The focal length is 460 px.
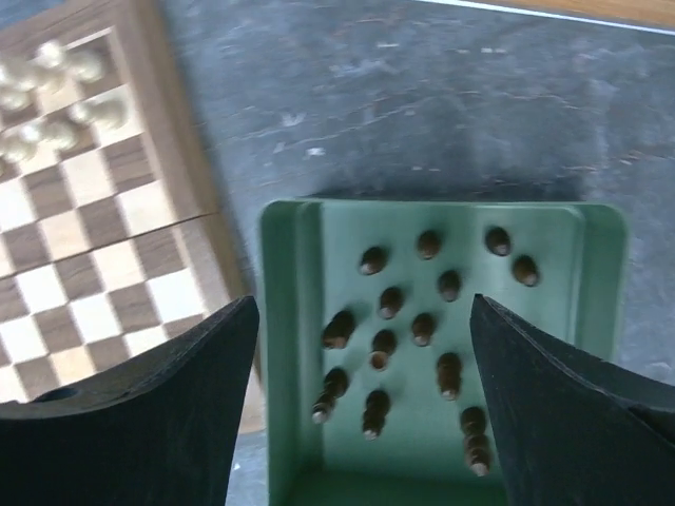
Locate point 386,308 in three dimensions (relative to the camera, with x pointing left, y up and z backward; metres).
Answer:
(-0.031, -0.034, -0.277)

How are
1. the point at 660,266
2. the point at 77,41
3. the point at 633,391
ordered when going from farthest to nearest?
the point at 77,41, the point at 660,266, the point at 633,391

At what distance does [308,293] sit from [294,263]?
0.023 metres

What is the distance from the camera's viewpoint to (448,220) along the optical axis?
27.4cm

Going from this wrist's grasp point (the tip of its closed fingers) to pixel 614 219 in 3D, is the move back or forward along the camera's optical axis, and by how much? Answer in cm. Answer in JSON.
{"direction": "forward", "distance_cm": 5.9}

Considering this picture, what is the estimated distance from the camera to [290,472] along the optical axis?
11.77 inches

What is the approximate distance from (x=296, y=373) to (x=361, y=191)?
0.127 meters

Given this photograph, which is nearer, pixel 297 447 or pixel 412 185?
pixel 412 185

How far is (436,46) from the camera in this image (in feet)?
0.853

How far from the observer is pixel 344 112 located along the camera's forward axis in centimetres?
27.8

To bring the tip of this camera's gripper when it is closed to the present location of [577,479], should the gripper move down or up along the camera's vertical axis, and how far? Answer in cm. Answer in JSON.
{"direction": "down", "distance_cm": 2.1}

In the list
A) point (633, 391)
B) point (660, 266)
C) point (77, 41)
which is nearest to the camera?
point (633, 391)

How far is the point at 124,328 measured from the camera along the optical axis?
0.307m

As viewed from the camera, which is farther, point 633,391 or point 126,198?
point 126,198

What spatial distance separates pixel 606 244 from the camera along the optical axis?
22.5cm

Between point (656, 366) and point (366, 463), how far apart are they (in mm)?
197

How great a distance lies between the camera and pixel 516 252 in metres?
0.269

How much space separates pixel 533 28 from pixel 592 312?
163 mm

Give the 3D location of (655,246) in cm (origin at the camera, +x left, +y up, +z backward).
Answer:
(-18.6, 0.4, -25.1)

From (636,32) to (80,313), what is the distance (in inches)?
14.87

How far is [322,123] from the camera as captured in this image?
28.2cm

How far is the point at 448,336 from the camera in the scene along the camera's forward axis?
0.286 metres

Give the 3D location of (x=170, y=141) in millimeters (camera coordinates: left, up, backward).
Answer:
(99, 66, -277)

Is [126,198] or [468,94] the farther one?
[126,198]

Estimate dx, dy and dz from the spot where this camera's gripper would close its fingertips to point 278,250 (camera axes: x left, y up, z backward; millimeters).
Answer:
(42, 19, -116)

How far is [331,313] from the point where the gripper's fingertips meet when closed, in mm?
153

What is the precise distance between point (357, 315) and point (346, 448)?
3.80 inches
